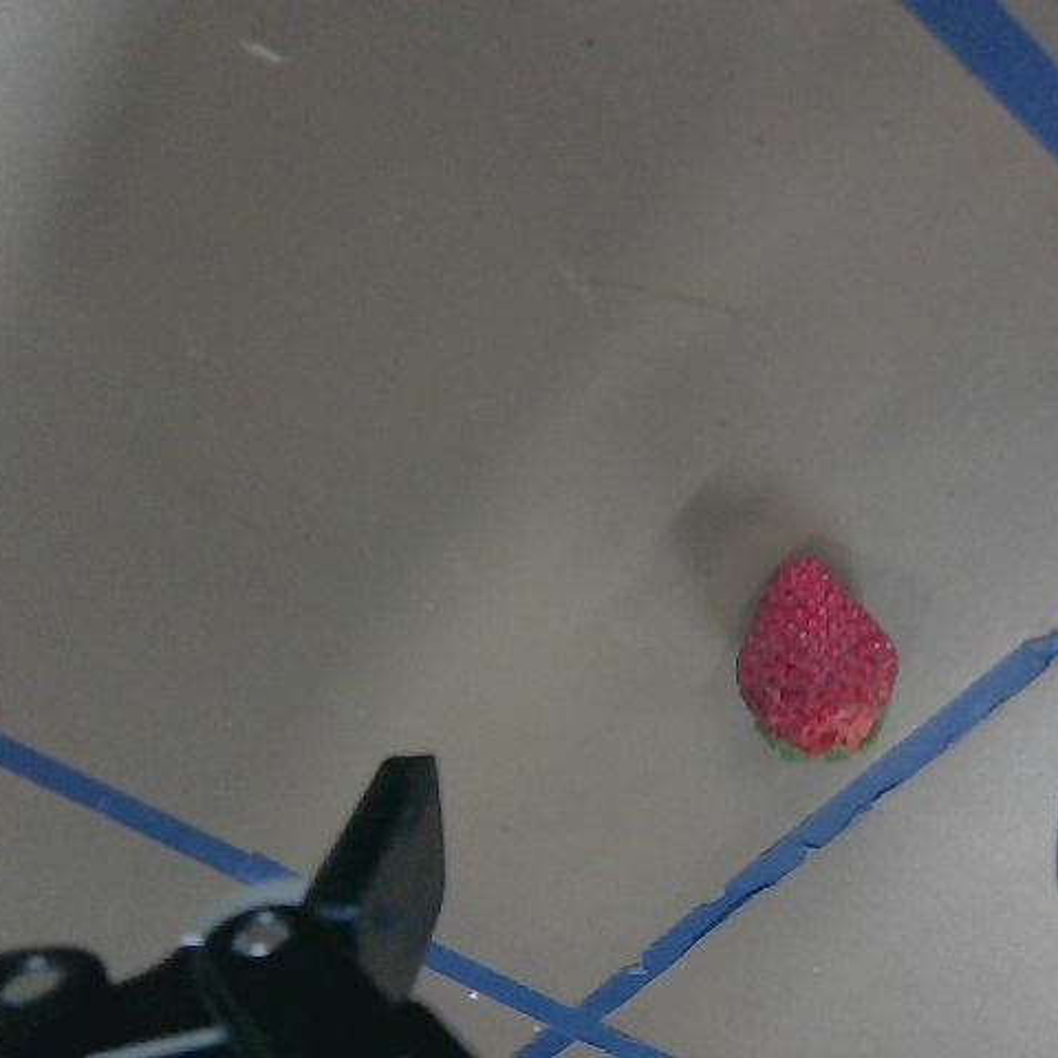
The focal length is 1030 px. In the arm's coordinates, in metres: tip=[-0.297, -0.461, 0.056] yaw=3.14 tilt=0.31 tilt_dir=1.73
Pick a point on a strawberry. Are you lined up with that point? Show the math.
Strawberry: pixel (818, 666)
Going straight down, the gripper lands at: (718, 570)
Error right in the picture ≈ 0.017 m
Error up in the picture ≈ -0.007 m
Picture right, in the arm's axes = (cos(yaw), sin(yaw)) = (cos(3.14), sin(3.14)) = (-1.000, 0.002)
Picture up, in the arm's axes = (-sin(yaw), cos(yaw)) = (-0.002, -1.000)
Move = error right * picture right + error up * picture up = 0.017 * (-1.000, 0.002) + (-0.007) * (-0.002, -1.000) = (-0.017, 0.007) m
New position = tip + move = (-0.297, -0.461) + (-0.017, 0.007) = (-0.314, -0.454) m
Distance to move = sqrt((-0.017)^2 + 0.007^2) = 0.018 m
Lined up (within 0.02 m)? 0.018 < 0.02, so yes
